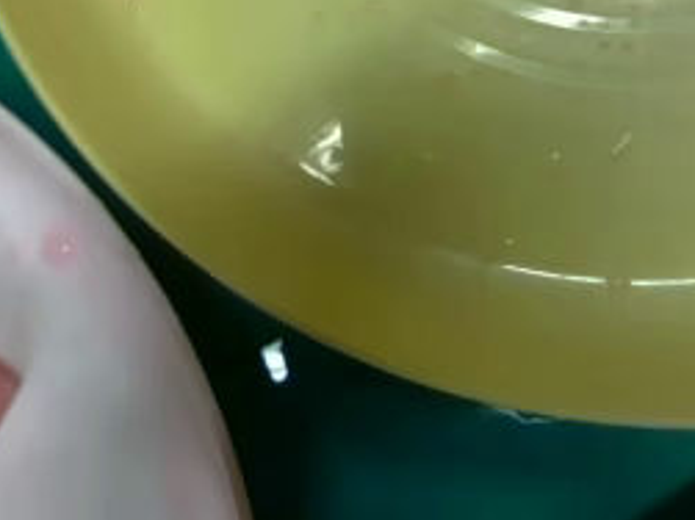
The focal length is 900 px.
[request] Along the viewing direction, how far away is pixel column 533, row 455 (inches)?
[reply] Close to 5.4 inches.
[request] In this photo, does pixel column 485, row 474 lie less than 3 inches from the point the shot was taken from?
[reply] no
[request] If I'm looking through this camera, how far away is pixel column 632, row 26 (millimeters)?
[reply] Depth: 132 millimeters.
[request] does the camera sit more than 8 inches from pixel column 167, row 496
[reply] no
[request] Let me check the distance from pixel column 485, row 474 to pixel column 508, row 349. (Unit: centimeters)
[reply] ~2.5 centimeters
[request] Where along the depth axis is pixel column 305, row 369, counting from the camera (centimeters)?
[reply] I'd say 13.8 centimeters.
